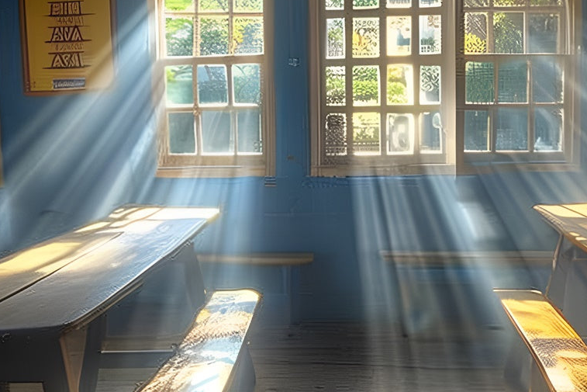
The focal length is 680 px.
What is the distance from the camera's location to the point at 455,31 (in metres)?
4.62

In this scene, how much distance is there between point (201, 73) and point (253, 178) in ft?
3.03

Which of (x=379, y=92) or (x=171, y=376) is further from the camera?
(x=379, y=92)

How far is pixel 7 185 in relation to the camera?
556 cm

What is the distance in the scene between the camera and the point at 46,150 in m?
5.47

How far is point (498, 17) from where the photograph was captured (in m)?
5.04

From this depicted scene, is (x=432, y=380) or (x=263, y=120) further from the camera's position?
(x=263, y=120)

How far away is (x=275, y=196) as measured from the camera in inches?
206

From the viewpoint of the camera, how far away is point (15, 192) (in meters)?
5.54

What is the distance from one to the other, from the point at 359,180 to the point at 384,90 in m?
0.73

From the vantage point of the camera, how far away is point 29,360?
215cm

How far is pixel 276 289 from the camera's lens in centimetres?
516

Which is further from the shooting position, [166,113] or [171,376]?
[166,113]

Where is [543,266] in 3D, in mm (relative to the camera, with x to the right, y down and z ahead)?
(1816, 513, 4776)

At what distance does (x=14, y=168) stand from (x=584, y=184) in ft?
14.4

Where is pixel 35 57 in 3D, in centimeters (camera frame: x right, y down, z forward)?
(-193, -105, 543)

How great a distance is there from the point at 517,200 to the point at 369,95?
1.39 m

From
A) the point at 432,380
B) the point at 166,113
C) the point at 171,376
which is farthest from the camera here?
the point at 166,113

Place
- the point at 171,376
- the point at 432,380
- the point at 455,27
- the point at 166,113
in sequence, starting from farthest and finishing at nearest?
the point at 166,113, the point at 455,27, the point at 432,380, the point at 171,376

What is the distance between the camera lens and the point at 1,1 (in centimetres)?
542

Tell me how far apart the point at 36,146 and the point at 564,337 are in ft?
13.8

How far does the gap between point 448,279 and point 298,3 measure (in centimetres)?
229

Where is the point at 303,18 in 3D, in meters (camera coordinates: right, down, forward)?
(0.09, -1.32, 5.06)
